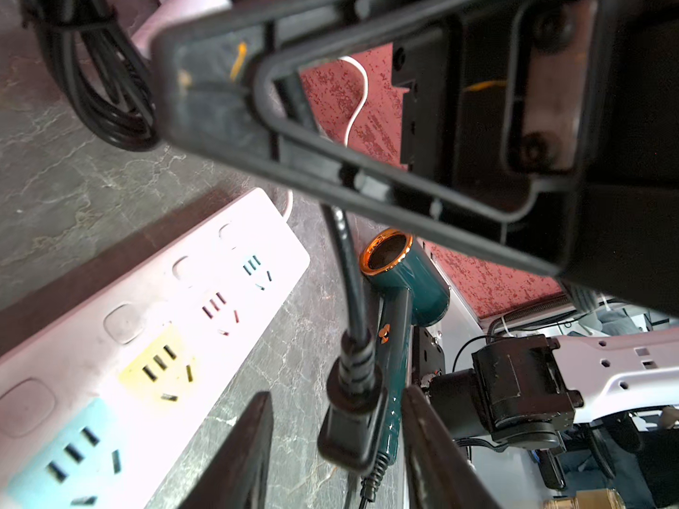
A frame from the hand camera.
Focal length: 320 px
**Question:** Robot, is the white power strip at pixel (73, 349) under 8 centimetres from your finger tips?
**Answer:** no

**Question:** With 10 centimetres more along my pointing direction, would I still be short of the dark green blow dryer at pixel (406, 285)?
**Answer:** yes

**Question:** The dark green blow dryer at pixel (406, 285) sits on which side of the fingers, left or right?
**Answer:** right

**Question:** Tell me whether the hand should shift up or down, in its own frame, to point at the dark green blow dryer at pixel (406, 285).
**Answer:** down

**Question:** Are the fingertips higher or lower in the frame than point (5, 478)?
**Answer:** higher

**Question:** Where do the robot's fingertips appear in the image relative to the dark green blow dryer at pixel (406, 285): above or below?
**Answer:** below

